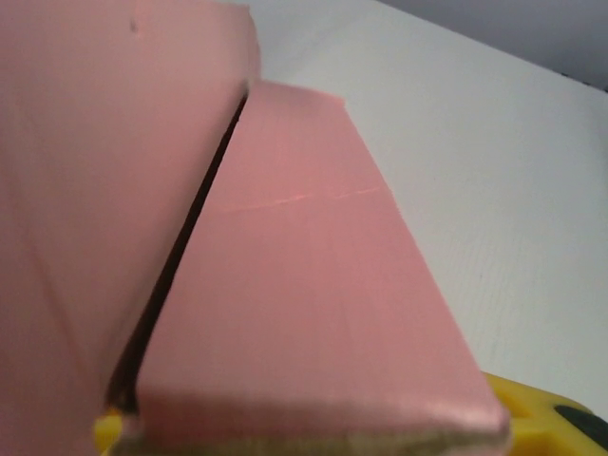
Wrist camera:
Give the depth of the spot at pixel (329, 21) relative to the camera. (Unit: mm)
466 mm
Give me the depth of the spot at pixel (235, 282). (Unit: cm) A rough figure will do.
6 cm
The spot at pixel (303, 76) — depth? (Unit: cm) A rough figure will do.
37 cm
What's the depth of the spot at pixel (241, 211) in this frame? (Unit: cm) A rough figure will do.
8 cm
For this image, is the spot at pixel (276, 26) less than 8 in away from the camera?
no
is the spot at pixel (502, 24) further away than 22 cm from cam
yes
